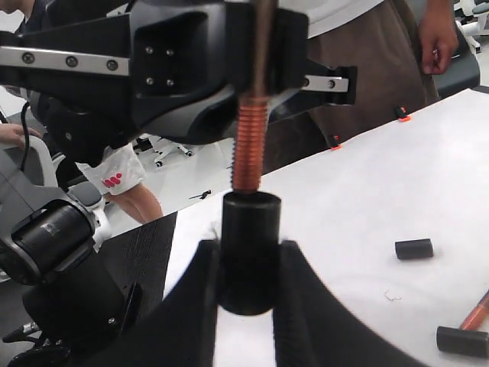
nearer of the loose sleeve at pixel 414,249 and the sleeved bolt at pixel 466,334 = The sleeved bolt
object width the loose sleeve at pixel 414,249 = 2 cm
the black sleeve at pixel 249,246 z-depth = 10 cm
